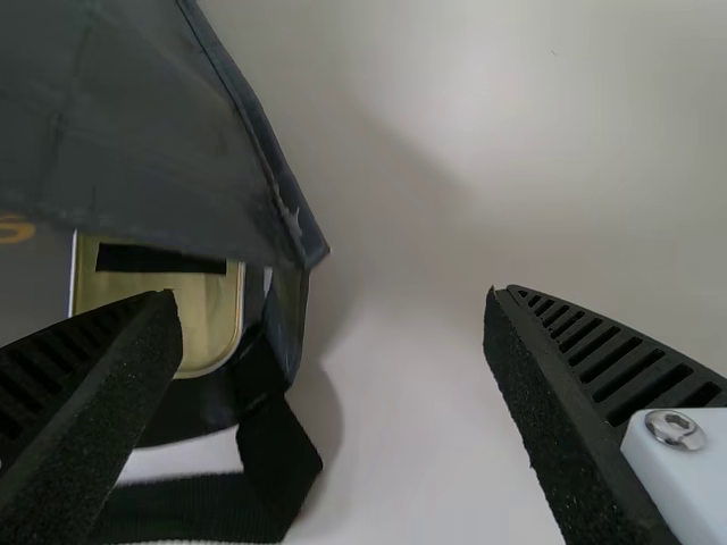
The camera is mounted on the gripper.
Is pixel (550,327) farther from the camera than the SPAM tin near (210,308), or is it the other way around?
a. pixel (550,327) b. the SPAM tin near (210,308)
b. the SPAM tin near (210,308)
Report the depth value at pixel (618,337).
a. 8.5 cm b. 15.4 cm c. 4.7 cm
a. 8.5 cm
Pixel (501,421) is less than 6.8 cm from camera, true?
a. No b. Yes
a. No
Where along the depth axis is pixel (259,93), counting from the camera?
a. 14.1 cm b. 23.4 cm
b. 23.4 cm
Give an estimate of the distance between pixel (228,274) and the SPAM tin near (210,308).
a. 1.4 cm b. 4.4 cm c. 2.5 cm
a. 1.4 cm
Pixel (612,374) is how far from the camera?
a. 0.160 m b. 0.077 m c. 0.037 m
b. 0.077 m
